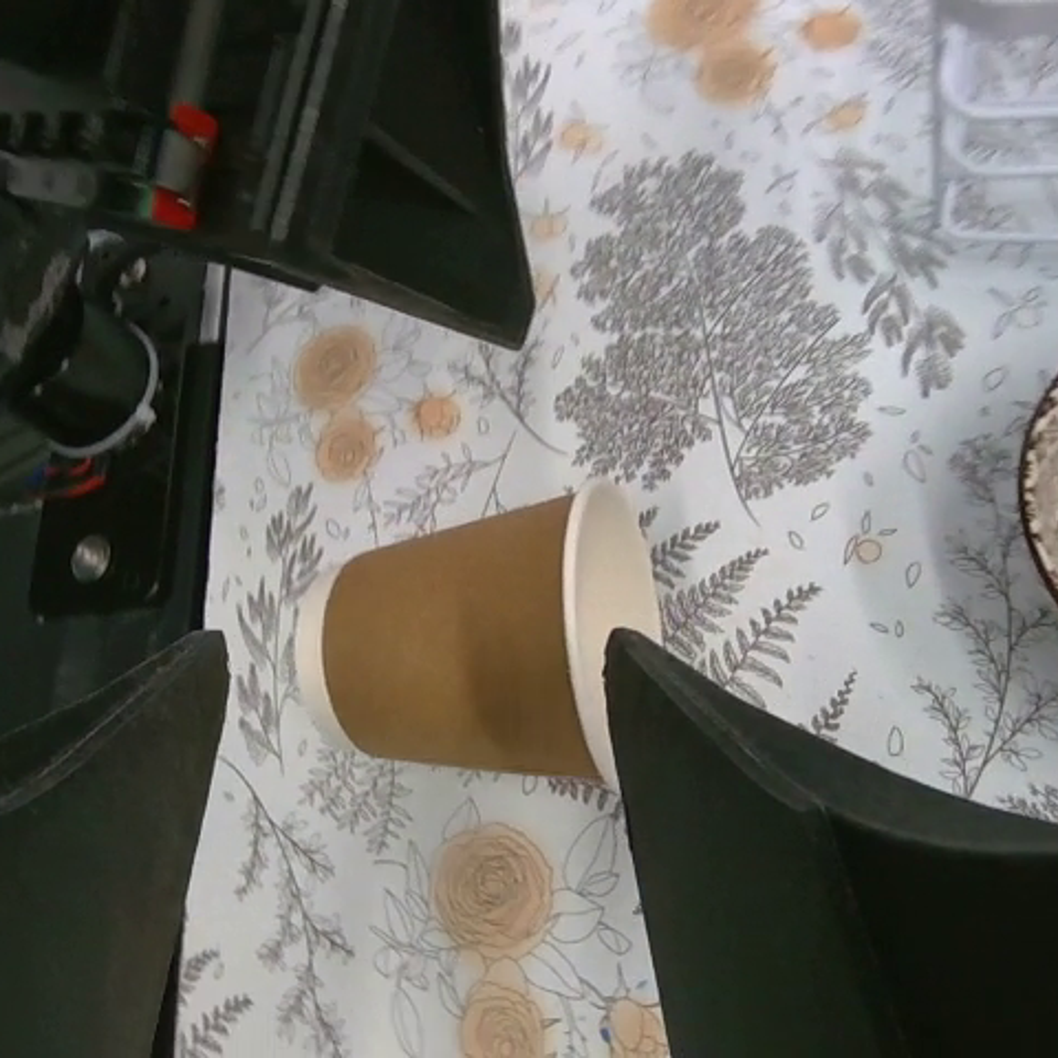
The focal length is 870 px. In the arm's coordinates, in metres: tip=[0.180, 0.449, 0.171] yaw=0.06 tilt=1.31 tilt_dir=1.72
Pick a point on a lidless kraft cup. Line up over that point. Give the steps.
Lidless kraft cup: at (455, 664)
Spot straight below the gripper: (508, 729)
Offset right in the picture ≈ -0.012 m
Offset up in the picture ≈ 0.016 m
Picture right, in the arm's axes = (cos(yaw), sin(yaw)) = (cos(0.06), sin(0.06)) = (0.998, 0.060)
Picture up, in the arm's axes = (-sin(yaw), cos(yaw)) = (-0.060, 0.998)
Move = offset right * picture right + offset up * picture up = -0.012 * (0.998, 0.060) + 0.016 * (-0.060, 0.998) = (-0.013, 0.015) m
New position = tip + move = (0.180, 0.449) + (-0.013, 0.015) = (0.167, 0.464) m
Distance to move = sqrt((-0.013)^2 + 0.015^2) = 0.01985 m
Lined up before the move (within 0.02 m)? 0.01985 < 0.02, so yes
